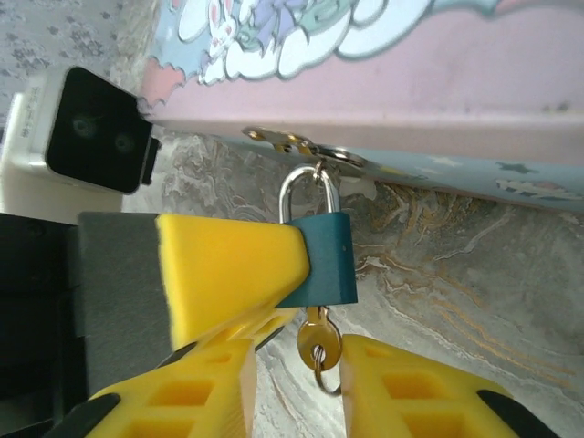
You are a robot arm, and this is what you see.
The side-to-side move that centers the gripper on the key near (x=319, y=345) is 0.006 meters to the right.
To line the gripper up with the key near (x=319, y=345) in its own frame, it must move 0.004 meters up.
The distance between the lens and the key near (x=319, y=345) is 0.091 meters.
